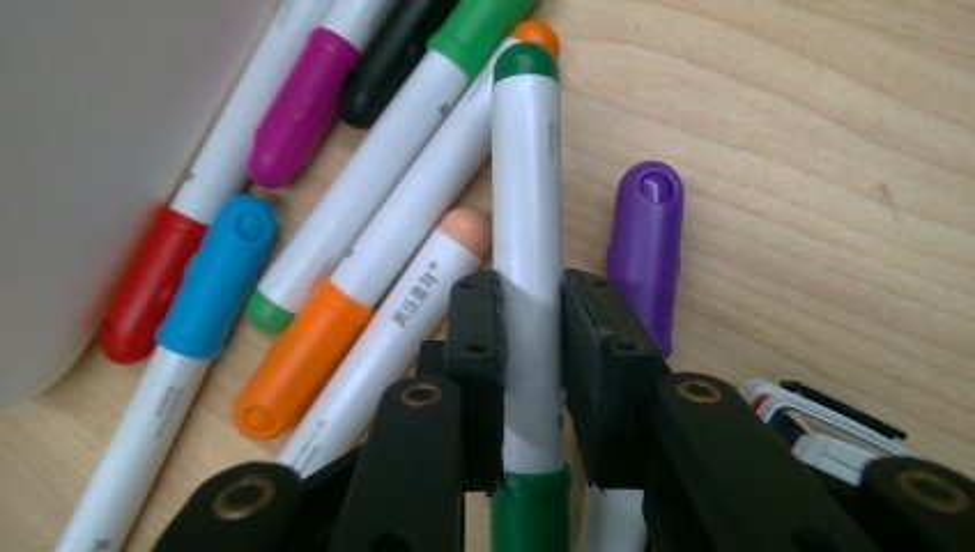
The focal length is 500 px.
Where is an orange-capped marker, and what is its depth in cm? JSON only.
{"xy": [300, 359], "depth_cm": 12.8}
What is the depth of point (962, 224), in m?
0.118
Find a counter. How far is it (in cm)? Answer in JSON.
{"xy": [831, 150], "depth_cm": 12.6}
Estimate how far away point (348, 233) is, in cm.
13.3
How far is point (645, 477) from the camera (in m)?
0.076
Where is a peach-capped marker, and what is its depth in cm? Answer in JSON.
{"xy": [403, 334], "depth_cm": 12.6}
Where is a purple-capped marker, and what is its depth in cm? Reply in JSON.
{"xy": [645, 244], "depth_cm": 11.7}
